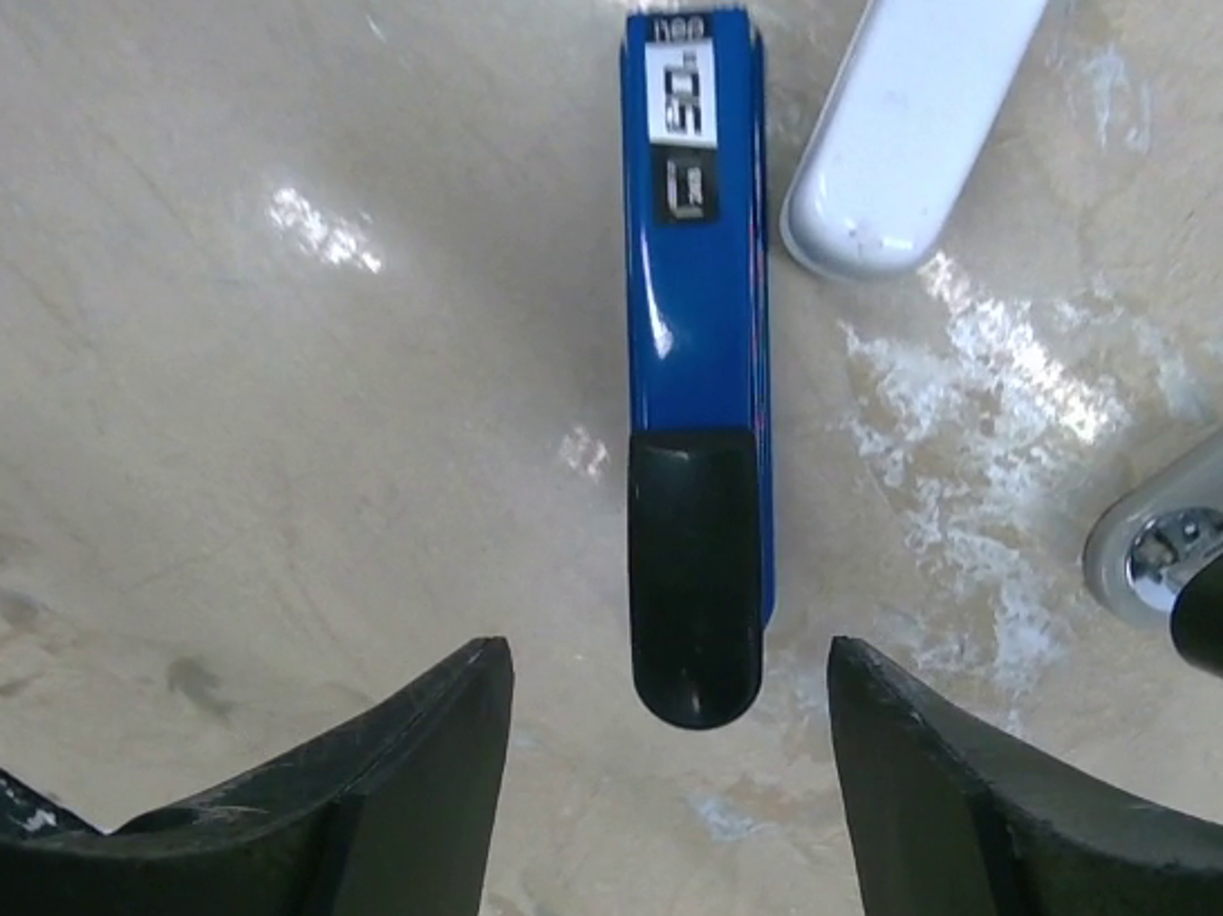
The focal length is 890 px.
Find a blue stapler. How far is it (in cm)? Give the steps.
Pixel: (691, 66)
Opposite edges: (630, 370), (766, 368)
Size in the image = √((766 - 630)² + (370 - 368)²) = 136 px
True size ≈ 2.7 cm
Depth = focal length · true size / size in the image = 890 · 2.7 / 136 = 17.7 cm
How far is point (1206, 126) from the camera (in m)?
0.195
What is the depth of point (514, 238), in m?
0.213
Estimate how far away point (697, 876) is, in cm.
27.2
